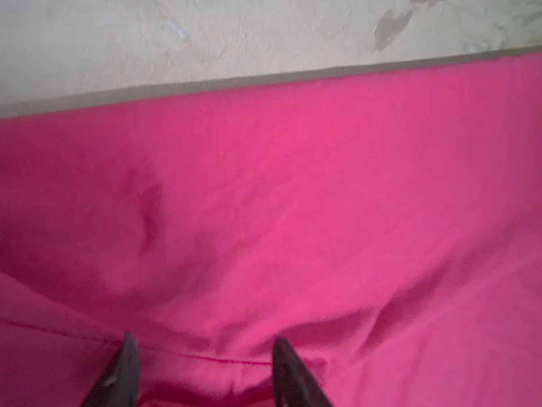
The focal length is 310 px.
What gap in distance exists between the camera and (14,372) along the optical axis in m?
0.087

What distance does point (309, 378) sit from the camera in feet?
0.267

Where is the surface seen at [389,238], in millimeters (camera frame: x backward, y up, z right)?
(-177, -16, 58)

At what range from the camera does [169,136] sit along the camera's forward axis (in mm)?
107

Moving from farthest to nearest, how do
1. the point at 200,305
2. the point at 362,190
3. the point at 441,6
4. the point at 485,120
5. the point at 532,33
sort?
the point at 532,33
the point at 485,120
the point at 441,6
the point at 362,190
the point at 200,305

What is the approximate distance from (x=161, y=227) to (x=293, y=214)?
6.0 centimetres

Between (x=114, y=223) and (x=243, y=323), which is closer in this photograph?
(x=114, y=223)

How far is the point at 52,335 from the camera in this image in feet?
0.300

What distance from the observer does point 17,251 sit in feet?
0.273

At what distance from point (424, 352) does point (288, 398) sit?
14.6cm

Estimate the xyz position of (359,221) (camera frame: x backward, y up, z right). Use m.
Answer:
(-0.164, -0.007, 0.041)

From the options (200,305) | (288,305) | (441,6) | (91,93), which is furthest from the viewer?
(441,6)

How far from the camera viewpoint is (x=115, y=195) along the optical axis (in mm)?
99

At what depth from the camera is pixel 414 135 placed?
18.4 centimetres

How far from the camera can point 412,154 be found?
0.603ft

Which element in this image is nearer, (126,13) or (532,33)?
(126,13)

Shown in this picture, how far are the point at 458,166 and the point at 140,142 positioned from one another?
0.186 m

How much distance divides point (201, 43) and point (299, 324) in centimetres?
12.1

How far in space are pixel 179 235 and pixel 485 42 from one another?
22.5 centimetres

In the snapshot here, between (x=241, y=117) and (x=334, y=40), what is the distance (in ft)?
0.212

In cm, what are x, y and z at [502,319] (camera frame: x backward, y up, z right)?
(-24.6, -7.0, 14.7)

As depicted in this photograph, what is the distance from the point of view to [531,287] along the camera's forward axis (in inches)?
10.40

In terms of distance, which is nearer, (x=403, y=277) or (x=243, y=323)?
(x=243, y=323)
